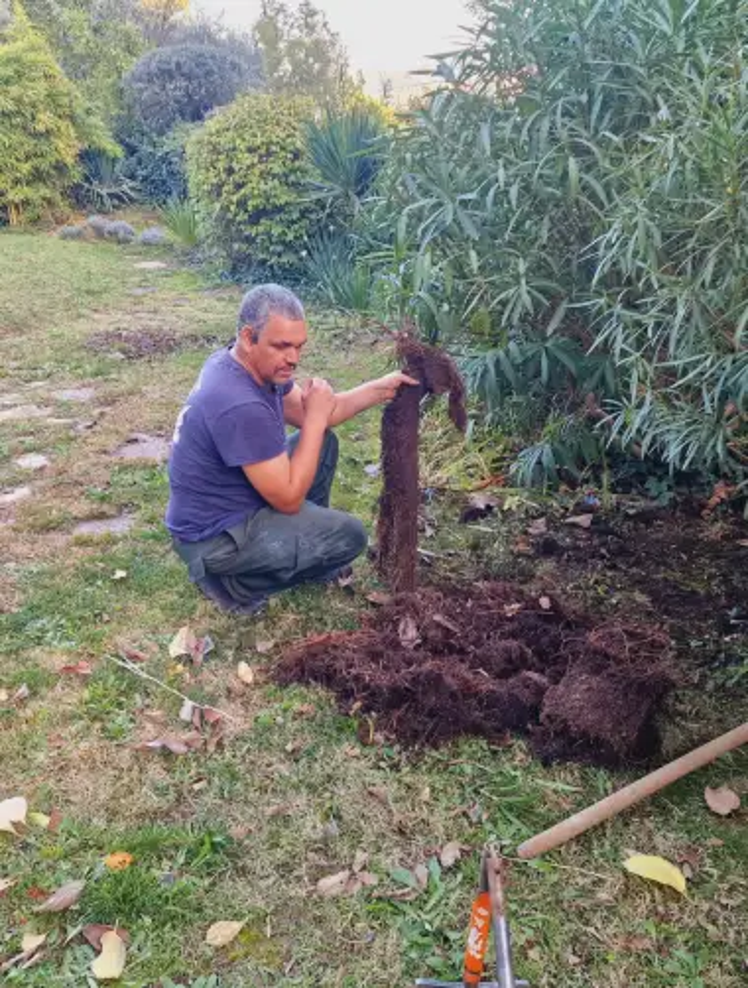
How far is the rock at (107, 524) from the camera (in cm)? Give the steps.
Edges: (72, 533), (134, 521)
True span ≈ 29.2 cm
Span in the image = √((134 - 72)² + (533 - 521)²) = 63 px
Focal length ≈ 880 px
Distance from the camera = focal length · true span / span in the image = 880 · 29.2 / 63 = 407.9 cm
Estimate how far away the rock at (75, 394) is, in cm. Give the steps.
Edges: (51, 396), (95, 393)
True span ≈ 29.1 cm
Span in the image = √((95 - 51)² + (396 - 393)²) = 44 px
Distance from the camera = focal length · true span / span in the image = 880 · 29.1 / 44 = 582.0 cm
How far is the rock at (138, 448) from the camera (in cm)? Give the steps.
Edges: (117, 448), (167, 452)
True span ≈ 28.5 cm
Span in the image = √((167 - 117)² + (452 - 448)²) = 50 px
Distance from the camera = focal length · true span / span in the image = 880 · 28.5 / 50 = 501.6 cm
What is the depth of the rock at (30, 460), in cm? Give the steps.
Edges: (16, 465), (47, 458)
True span ≈ 17.5 cm
Span in the image = √((47 - 16)² + (465 - 458)²) = 32 px
Distance from the camera = focal length · true span / span in the image = 880 · 17.5 / 32 = 481.2 cm
